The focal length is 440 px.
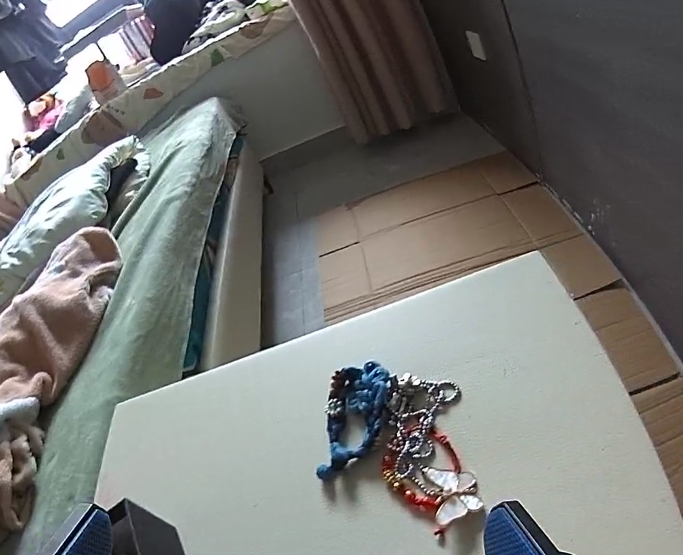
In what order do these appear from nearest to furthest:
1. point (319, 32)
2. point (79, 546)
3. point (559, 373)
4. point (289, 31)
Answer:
point (79, 546) → point (559, 373) → point (319, 32) → point (289, 31)

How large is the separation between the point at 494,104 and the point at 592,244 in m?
0.593

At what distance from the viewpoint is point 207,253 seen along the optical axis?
0.896 m

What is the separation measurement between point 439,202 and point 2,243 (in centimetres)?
128.7

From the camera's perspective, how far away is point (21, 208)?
1685 mm

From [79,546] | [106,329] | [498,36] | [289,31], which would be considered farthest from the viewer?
[289,31]

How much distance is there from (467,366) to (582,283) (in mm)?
711

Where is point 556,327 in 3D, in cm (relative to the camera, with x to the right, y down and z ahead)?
(15.2, 2.8, 28.6)

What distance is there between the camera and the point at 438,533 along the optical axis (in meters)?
0.213

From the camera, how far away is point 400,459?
257 mm

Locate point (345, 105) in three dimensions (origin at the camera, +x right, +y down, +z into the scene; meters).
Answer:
(0.025, -0.635, 1.535)

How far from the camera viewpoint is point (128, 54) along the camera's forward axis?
2065 millimetres

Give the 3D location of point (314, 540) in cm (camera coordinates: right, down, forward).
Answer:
(-1.4, 16.1, 23.8)

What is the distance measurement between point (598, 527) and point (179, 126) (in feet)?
4.948

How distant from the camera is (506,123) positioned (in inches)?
48.99

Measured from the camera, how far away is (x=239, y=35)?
4.809 feet

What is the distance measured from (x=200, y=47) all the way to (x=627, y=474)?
1.788 metres

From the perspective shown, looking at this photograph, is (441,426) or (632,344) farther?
(632,344)

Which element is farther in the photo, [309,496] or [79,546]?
[309,496]

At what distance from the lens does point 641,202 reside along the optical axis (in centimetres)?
66.2

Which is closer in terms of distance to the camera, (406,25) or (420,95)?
(406,25)

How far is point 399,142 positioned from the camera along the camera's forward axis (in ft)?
5.428

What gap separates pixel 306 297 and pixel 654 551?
1048 millimetres
